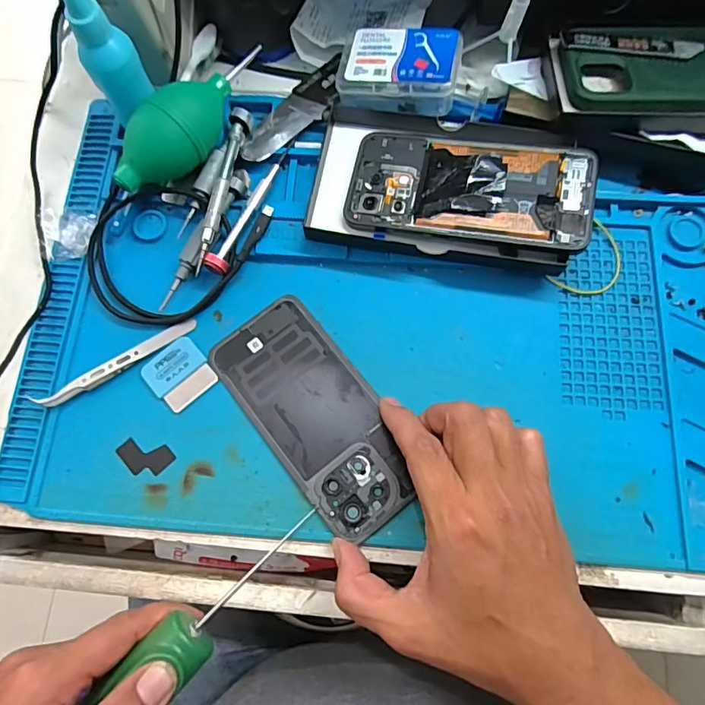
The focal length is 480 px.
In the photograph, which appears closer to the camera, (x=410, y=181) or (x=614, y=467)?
(x=614, y=467)

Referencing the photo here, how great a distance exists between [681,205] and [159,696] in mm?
448

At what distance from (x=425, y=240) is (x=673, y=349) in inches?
7.03

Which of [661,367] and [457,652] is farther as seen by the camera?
[661,367]

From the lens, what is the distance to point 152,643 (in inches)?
10.32

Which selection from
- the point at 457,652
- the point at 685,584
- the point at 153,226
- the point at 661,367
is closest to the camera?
the point at 457,652

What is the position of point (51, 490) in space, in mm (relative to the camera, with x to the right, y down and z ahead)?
(-193, 88, 305)

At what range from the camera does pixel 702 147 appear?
1.068ft

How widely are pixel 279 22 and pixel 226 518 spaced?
0.362m

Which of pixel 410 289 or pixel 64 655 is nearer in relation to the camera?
pixel 64 655

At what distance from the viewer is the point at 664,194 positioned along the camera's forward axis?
0.351m

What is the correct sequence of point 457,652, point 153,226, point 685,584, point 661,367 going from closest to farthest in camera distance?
1. point 457,652
2. point 685,584
3. point 661,367
4. point 153,226

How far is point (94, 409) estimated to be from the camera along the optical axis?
1.039 ft

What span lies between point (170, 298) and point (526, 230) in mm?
243

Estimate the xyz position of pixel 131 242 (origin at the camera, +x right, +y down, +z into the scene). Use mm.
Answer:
(-160, -80, 347)

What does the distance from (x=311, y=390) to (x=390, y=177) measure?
15.9 cm

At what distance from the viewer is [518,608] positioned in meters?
0.230

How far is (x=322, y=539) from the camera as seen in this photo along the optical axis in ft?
0.961

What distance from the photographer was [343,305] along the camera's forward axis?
333 millimetres

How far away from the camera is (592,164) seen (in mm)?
317

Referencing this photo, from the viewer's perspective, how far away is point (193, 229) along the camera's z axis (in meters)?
0.338

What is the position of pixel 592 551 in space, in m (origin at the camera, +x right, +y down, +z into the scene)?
(0.145, 0.120, 0.288)

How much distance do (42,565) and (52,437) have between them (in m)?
0.084
